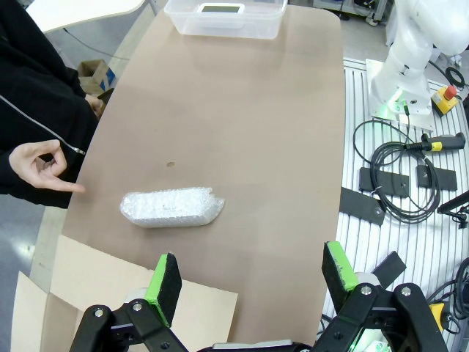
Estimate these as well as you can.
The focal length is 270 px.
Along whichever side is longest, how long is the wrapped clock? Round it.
Approximately 19 centimeters.
